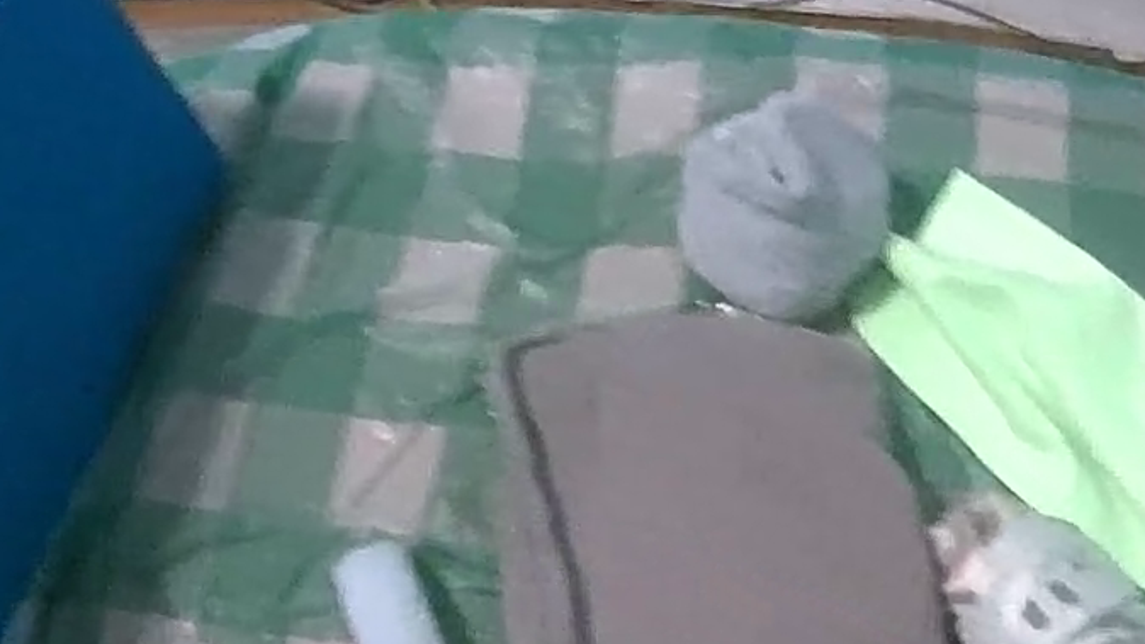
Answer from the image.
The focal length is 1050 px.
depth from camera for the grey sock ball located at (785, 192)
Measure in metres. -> About 0.264m
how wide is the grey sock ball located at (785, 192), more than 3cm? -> Yes
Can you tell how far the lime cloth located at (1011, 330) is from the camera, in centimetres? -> About 27.6cm
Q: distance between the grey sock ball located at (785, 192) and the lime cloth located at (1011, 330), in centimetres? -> About 7.6cm
